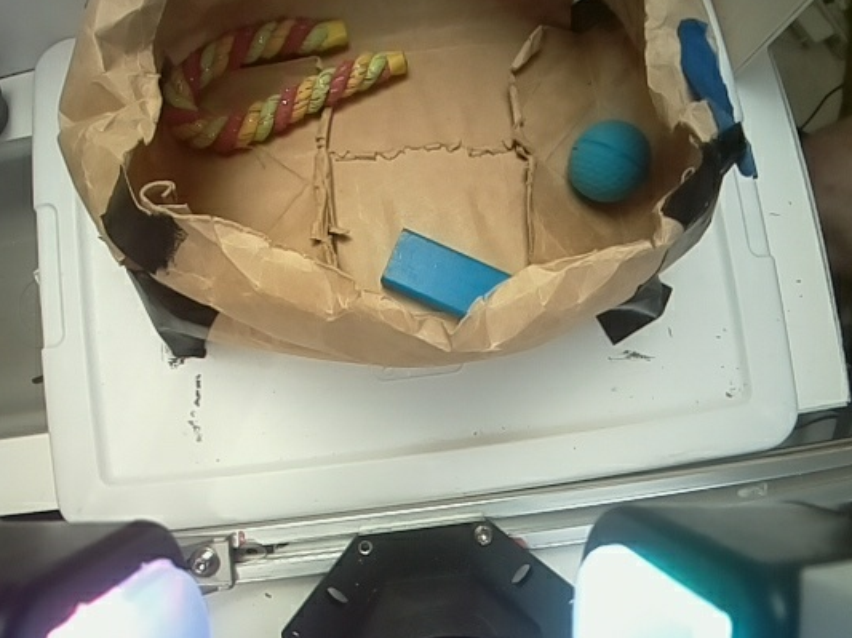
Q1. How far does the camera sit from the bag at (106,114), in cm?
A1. Approximately 19.1 centimeters.

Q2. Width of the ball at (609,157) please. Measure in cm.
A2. Approximately 3.7 centimeters.

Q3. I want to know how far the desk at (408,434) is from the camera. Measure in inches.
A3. Approximately 11.0 inches.

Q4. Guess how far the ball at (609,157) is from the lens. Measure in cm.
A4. Approximately 25.2 centimeters.

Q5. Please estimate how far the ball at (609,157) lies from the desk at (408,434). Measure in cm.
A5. Approximately 17.1 centimeters.

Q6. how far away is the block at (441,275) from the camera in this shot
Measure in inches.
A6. Approximately 10.6 inches.

